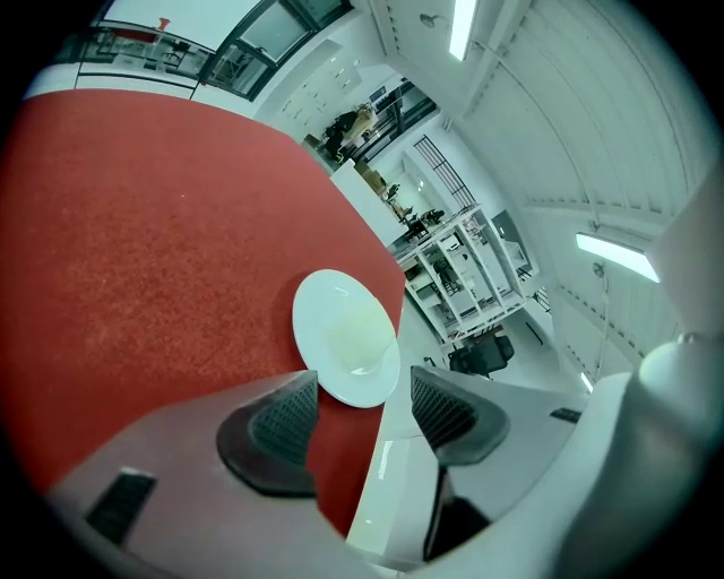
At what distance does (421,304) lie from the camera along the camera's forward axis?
2711 millimetres

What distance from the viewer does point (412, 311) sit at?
2667 mm

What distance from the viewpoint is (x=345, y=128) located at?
2551 millimetres

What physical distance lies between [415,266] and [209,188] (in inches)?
107.35

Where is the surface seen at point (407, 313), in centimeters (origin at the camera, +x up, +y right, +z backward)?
(-37.8, 73.0, -247.5)

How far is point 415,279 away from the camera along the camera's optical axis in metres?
2.590

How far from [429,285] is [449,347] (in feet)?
4.606

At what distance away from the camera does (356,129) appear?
265.6cm

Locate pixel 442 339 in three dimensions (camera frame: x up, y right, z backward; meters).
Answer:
(-1.012, 1.655, -3.102)

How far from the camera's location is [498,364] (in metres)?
1.600

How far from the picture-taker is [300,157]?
0.332 metres

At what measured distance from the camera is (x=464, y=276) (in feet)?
8.070

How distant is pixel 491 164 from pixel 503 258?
159.1cm
